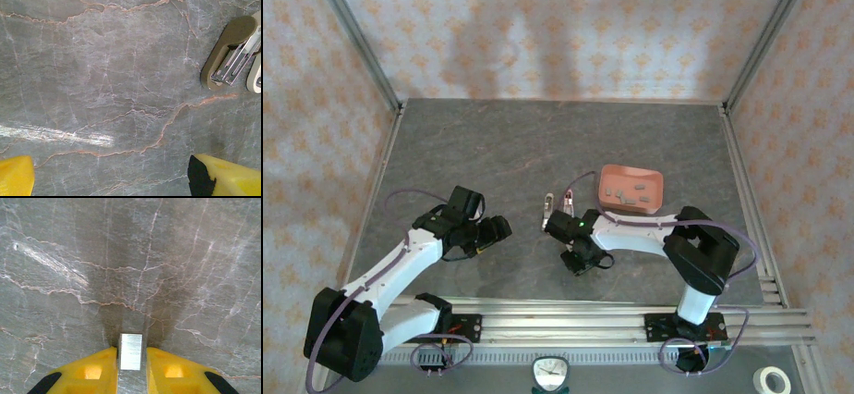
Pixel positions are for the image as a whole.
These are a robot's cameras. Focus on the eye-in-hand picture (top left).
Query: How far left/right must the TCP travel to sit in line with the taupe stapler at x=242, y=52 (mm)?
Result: Right: 111 millimeters.
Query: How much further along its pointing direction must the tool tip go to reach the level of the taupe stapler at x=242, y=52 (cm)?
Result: 10.8 centimeters.
